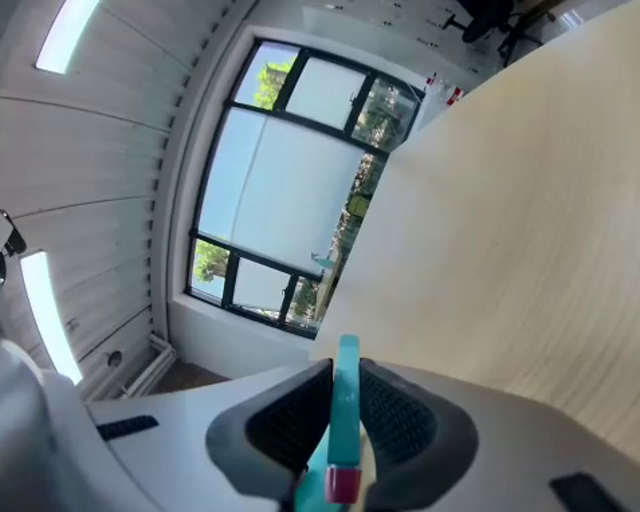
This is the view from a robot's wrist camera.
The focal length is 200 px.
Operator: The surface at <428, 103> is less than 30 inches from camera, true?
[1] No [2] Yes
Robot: [1] No
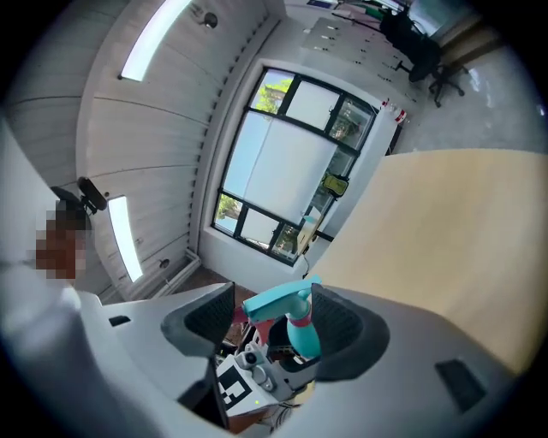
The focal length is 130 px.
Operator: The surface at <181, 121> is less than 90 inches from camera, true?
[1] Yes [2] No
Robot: [1] Yes
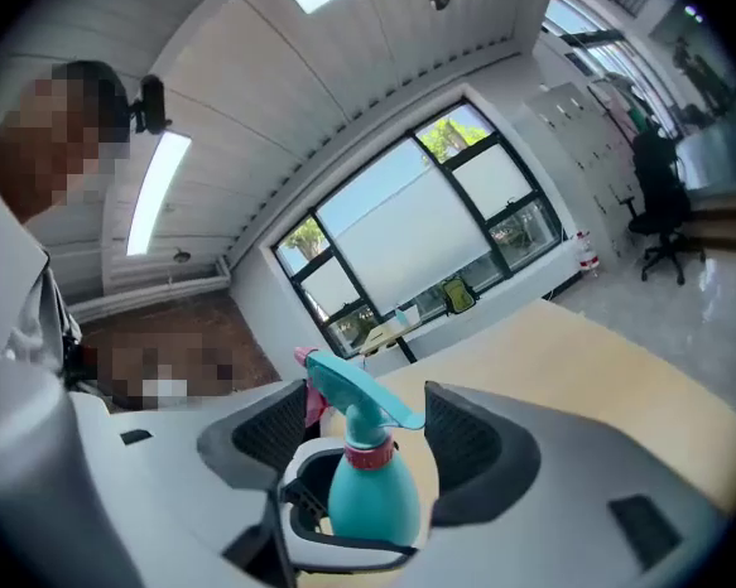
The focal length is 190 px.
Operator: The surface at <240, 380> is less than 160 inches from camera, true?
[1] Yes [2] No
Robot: [1] Yes
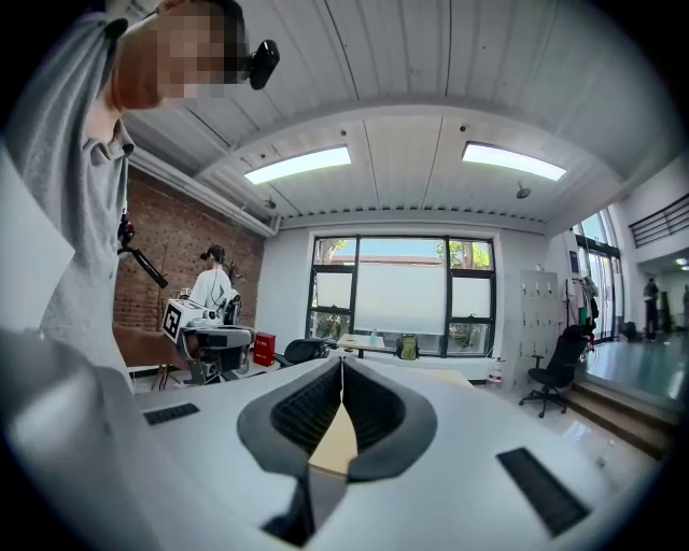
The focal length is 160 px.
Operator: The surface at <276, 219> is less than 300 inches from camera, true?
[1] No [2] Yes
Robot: [2] Yes
